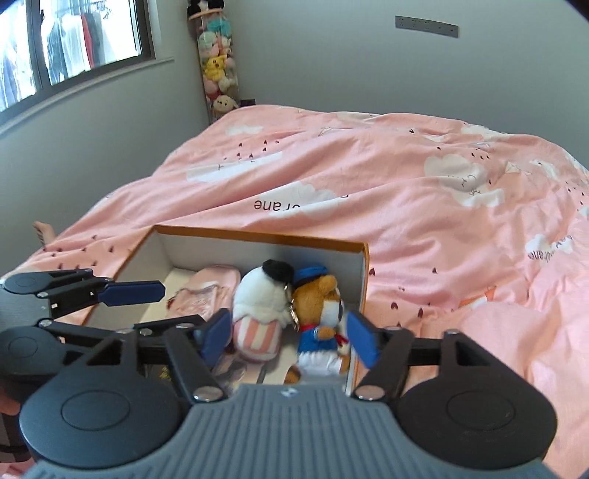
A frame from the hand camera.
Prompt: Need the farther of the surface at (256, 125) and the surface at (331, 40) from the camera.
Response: the surface at (331, 40)

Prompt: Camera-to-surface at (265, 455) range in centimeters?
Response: 3.7cm

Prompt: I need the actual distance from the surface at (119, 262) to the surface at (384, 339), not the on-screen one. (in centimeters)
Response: 48.8cm

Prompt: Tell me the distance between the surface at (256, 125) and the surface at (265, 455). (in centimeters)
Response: 96.7cm

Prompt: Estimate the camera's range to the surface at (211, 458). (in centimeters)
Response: 3.6cm

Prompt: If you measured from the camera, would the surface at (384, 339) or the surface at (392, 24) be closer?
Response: the surface at (384, 339)

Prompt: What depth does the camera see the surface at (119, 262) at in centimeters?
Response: 43.7cm

